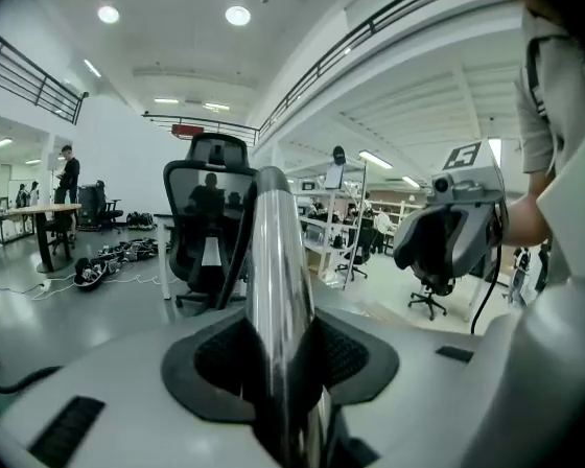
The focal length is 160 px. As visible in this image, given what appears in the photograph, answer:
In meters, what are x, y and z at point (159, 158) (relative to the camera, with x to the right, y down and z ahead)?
(-3.331, -1.929, 2.958)

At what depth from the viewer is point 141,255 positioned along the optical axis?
1.61 m

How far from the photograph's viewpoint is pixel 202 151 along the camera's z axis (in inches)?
25.94

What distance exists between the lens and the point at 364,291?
2.44m

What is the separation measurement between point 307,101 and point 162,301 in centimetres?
331.7

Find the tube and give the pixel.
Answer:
(282,310)

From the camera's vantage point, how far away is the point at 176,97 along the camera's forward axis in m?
5.01

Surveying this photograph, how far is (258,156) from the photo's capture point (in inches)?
189.51

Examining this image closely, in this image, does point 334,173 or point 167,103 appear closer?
point 334,173

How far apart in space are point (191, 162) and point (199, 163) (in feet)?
0.13

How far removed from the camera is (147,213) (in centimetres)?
299.4

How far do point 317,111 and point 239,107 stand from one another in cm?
742.4

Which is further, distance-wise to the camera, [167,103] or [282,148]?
[167,103]

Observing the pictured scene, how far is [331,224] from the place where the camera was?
2071 millimetres

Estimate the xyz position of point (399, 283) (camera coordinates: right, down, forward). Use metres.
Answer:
(2.211, 1.019, 2.902)

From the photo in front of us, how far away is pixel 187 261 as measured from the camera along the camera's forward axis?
0.78 m

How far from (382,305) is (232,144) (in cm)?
256.8

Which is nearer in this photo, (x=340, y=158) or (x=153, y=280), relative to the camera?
(x=153, y=280)
